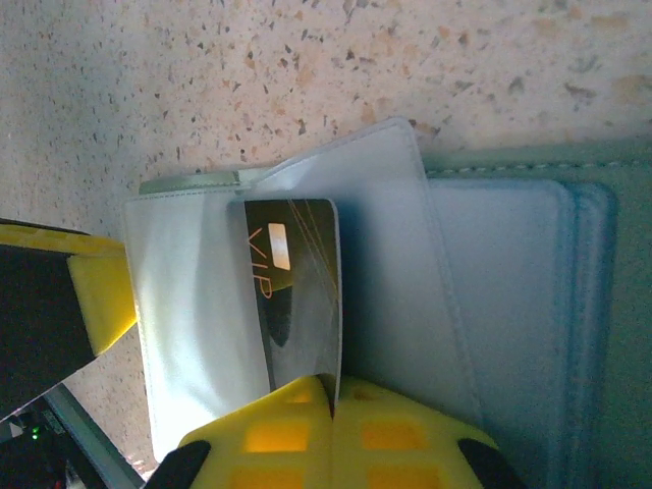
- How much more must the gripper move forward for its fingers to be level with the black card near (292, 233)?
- about 1.7 centimetres
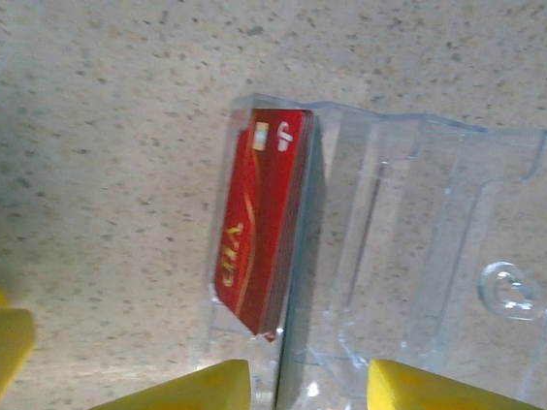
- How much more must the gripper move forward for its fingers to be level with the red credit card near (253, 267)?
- about 6.1 centimetres
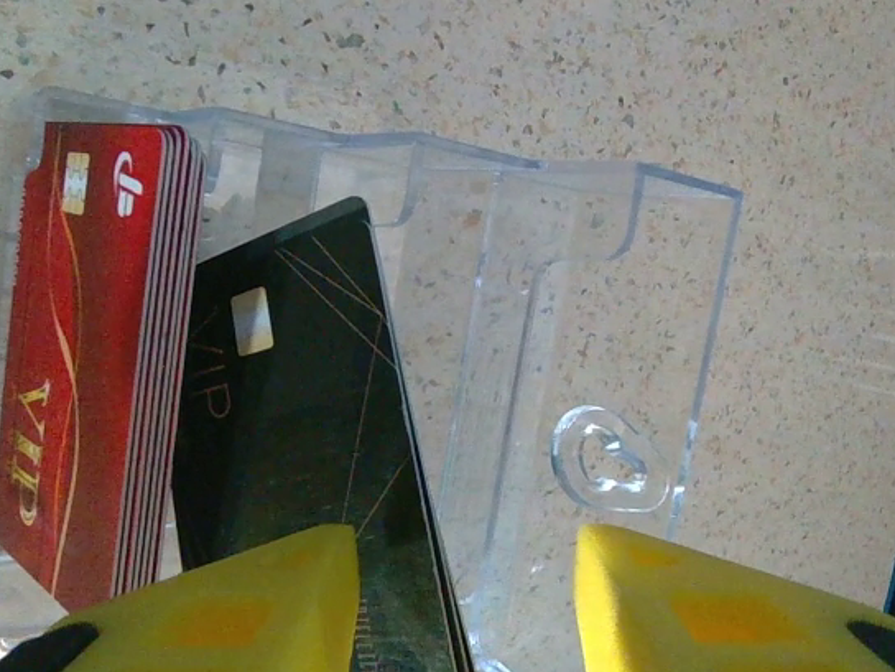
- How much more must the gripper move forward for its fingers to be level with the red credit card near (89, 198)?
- about 4.0 centimetres
